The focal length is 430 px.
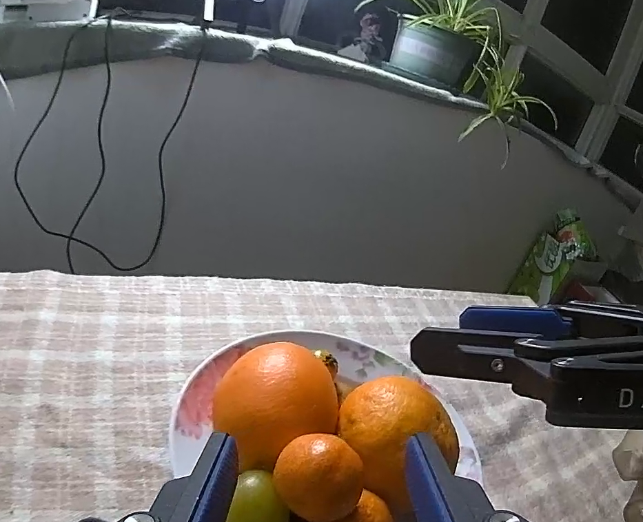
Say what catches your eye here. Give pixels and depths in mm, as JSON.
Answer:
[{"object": "mandarin", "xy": [320, 475], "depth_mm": 143}, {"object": "green fruit", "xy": [255, 506], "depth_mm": 148}]

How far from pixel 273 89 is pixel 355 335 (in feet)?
1.209

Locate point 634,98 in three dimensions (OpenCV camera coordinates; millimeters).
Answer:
(1566, -917, 1621)

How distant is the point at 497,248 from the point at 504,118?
38.8 centimetres

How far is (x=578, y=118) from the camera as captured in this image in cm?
174.2

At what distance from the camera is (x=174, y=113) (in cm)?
50.5

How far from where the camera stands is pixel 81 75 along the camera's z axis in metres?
0.426

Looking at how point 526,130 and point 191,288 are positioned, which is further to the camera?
point 526,130

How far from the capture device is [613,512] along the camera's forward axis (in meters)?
0.237

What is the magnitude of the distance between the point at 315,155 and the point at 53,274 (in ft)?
1.371

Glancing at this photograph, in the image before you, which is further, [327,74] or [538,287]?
[538,287]

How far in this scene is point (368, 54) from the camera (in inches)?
47.44

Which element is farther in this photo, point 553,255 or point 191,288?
point 553,255

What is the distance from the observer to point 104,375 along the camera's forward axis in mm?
236

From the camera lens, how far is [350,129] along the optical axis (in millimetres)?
615

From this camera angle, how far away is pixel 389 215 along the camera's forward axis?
730mm

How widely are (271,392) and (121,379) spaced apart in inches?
4.61

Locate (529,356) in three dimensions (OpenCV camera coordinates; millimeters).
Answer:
(69, 29, 125)
